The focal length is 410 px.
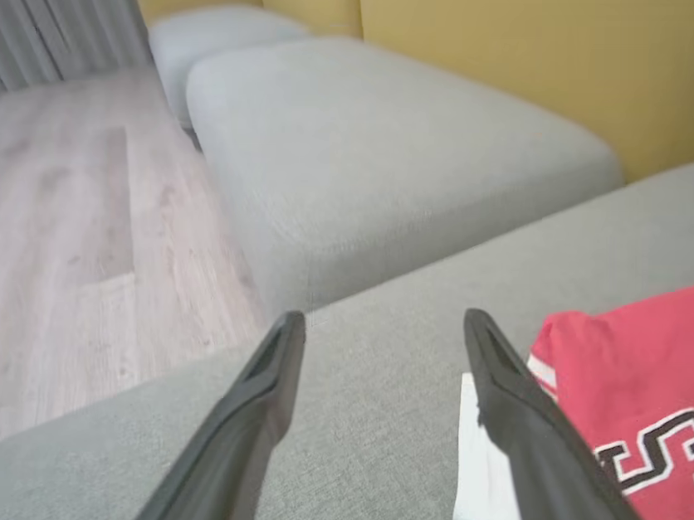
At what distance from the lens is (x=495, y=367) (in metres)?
0.079

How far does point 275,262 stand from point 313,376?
0.872ft

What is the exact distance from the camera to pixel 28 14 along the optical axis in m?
2.623

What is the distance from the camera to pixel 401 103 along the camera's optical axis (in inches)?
28.53

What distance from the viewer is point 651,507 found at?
143 mm

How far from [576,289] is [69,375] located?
89.4 cm

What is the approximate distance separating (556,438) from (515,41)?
91.5cm

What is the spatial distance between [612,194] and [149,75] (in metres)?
2.879

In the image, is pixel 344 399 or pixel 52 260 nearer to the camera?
pixel 344 399

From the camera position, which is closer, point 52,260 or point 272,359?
point 272,359

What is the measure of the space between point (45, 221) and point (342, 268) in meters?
1.238

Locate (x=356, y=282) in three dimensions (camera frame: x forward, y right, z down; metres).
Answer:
(0.480, 0.012, 0.027)

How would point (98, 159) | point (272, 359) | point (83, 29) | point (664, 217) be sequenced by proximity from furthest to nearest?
point (83, 29) > point (98, 159) > point (664, 217) > point (272, 359)

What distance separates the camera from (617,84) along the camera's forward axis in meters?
0.622

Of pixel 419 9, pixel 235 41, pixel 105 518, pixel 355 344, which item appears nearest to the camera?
pixel 105 518

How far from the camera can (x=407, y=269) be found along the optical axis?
1.616 feet

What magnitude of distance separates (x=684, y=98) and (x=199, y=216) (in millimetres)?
1144

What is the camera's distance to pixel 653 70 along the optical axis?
0.570 meters

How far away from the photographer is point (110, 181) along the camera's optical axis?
1.479 meters

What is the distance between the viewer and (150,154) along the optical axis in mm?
1641

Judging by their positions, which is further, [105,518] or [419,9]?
[419,9]

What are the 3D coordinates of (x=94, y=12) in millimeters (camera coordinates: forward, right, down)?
(2753, -1605, -1575)

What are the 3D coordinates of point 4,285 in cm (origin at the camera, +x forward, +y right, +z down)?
(105.9, -85.8, 6.5)
